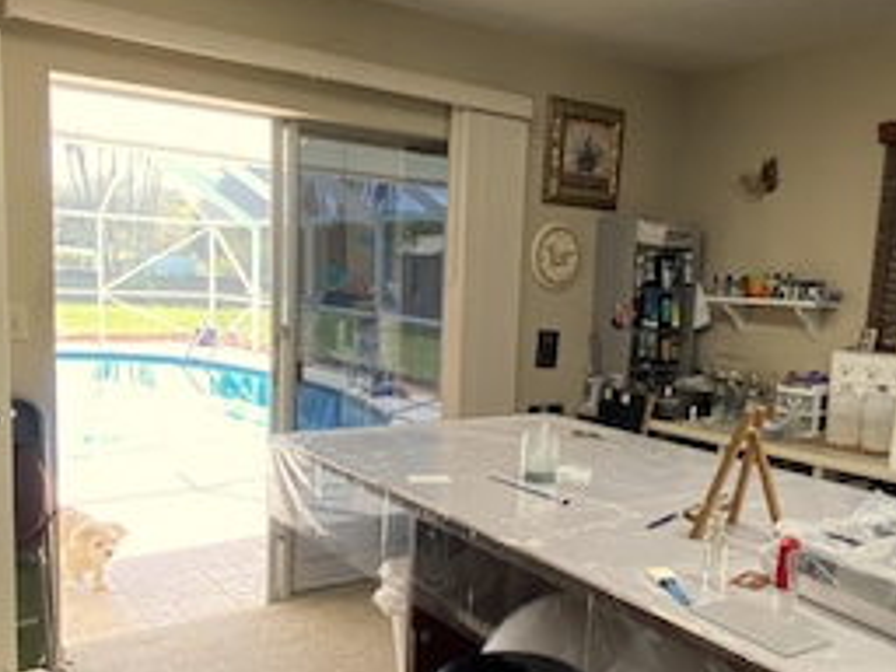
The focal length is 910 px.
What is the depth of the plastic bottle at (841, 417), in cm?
369.0
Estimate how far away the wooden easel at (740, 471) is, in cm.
196.6
